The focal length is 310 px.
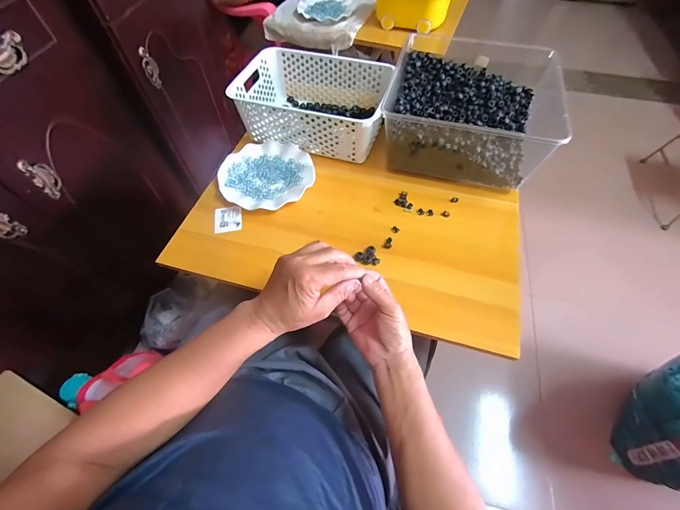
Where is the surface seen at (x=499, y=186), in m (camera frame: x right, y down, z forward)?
(0.305, -0.131, 0.595)

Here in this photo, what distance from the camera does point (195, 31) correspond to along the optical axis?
0.883 meters

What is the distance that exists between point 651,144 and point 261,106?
1654 millimetres

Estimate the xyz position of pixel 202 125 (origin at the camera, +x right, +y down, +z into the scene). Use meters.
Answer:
(-0.438, -0.413, 0.988)

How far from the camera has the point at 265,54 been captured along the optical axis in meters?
0.693

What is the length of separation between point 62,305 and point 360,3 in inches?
50.12

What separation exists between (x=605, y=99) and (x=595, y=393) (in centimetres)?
146.5

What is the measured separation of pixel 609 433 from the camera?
80.8 cm

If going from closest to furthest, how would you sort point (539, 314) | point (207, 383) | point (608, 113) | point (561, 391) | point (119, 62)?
point (207, 383) → point (119, 62) → point (561, 391) → point (539, 314) → point (608, 113)

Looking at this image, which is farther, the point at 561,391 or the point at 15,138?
the point at 561,391

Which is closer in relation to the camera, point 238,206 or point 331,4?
point 238,206

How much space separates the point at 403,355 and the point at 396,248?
0.210 m

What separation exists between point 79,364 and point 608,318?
181.2 cm

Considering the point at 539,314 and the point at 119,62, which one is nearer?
the point at 119,62

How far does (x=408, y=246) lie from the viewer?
1.780ft

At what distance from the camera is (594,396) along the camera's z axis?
842 millimetres

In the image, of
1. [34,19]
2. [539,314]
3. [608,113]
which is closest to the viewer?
[34,19]

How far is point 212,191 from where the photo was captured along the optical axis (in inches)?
24.22

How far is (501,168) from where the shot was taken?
1.930 ft

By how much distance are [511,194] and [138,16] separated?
891 millimetres

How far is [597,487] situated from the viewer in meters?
0.795

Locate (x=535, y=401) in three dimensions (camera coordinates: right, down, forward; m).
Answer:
(0.566, 0.422, 0.896)

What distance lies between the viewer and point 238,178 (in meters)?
0.619
